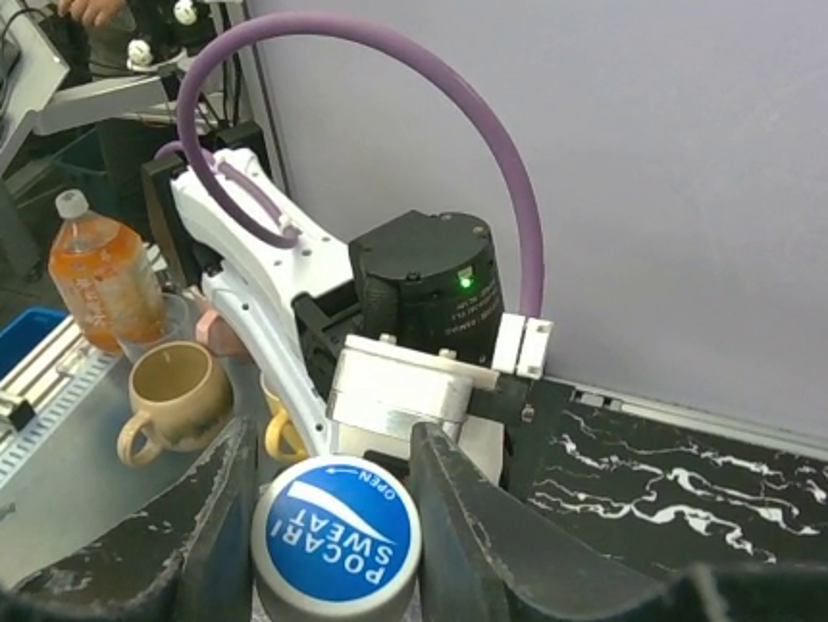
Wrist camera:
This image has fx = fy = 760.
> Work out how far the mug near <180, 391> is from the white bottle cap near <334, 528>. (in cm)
68.4
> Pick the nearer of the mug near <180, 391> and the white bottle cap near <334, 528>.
white bottle cap
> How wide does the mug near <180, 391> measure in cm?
9.7
